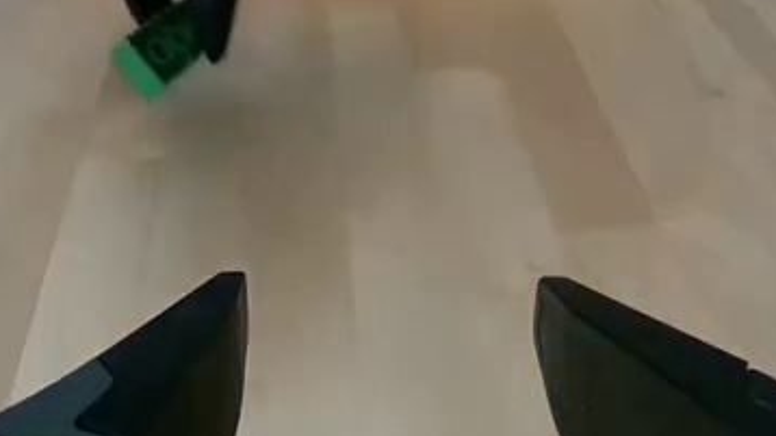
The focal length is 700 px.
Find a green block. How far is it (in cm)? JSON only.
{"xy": [157, 53], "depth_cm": 35.9}
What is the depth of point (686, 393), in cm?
6.8
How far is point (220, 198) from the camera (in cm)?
35.0
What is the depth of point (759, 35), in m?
0.409
